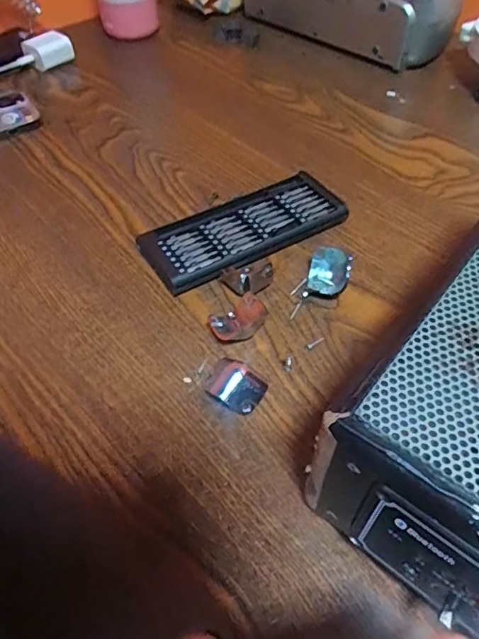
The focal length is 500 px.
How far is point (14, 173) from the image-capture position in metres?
0.47

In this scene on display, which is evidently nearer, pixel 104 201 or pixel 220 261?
pixel 220 261

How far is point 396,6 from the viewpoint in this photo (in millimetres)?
493

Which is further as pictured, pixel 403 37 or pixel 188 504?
pixel 403 37

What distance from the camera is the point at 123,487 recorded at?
26.9 cm

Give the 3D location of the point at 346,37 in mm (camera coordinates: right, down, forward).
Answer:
(116, -307, 540)

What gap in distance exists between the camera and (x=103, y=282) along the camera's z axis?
361mm

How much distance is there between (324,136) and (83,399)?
31.5 centimetres

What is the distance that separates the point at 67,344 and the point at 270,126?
10.64 inches

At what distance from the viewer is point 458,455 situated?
175 millimetres

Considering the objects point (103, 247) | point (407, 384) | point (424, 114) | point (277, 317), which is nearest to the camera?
point (407, 384)

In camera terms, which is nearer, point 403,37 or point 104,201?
point 104,201

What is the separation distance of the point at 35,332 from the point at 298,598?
0.754 ft

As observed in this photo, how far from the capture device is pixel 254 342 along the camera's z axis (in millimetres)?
322

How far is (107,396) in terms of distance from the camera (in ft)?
0.99

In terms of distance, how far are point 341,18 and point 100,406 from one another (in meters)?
0.48

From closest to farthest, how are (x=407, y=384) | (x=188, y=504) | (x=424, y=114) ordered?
1. (x=407, y=384)
2. (x=188, y=504)
3. (x=424, y=114)

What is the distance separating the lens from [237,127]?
45.6cm

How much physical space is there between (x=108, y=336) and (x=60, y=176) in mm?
215

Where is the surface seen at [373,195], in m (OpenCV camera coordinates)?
(0.111, -0.102, 0.409)

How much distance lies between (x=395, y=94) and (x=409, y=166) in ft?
0.38

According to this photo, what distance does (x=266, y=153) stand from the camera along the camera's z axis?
43.5 centimetres

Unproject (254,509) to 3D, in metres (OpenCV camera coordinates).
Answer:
(0.008, 0.099, 0.258)
